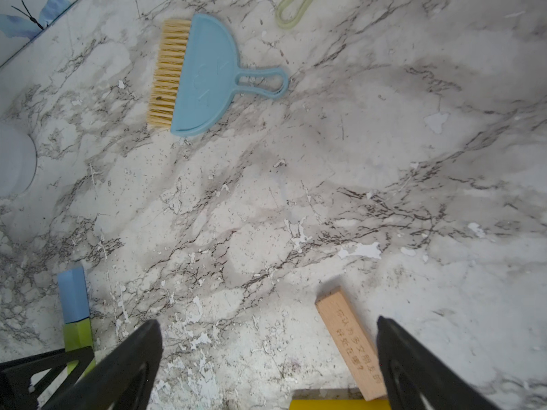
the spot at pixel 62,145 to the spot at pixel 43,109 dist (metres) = 0.071
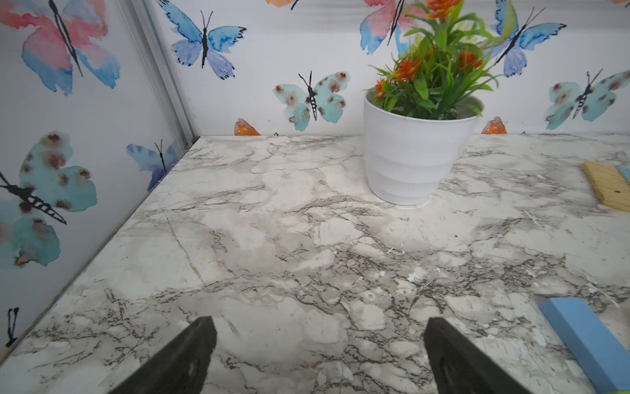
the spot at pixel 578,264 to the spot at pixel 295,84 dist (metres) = 0.468
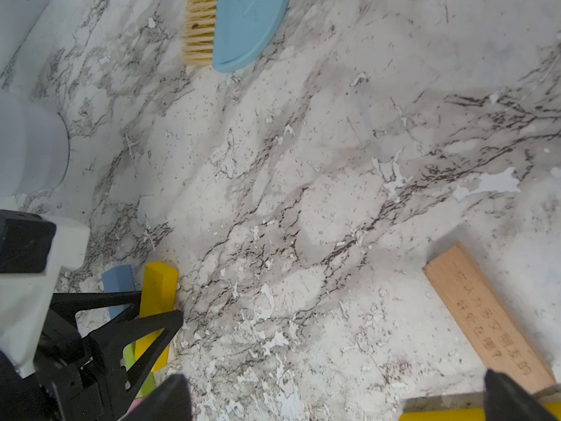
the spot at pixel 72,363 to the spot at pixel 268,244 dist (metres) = 0.140
